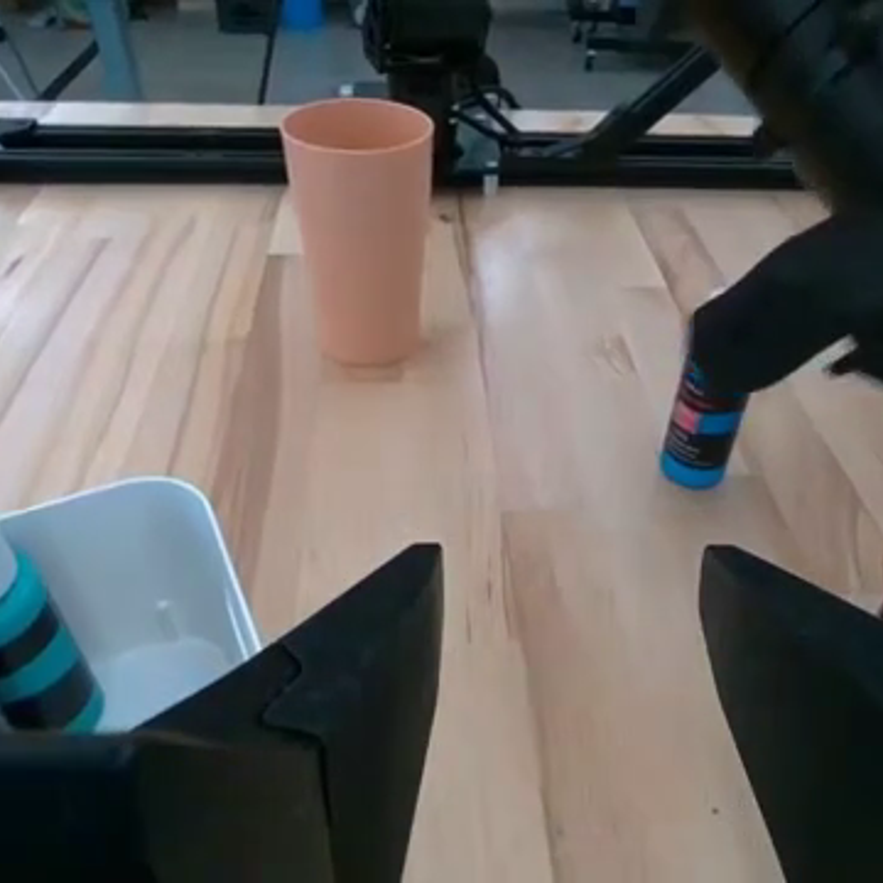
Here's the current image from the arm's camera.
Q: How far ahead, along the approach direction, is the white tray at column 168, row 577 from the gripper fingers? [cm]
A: 14.4
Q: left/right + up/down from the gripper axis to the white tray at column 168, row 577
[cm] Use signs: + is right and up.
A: (-12.6, -7.9)
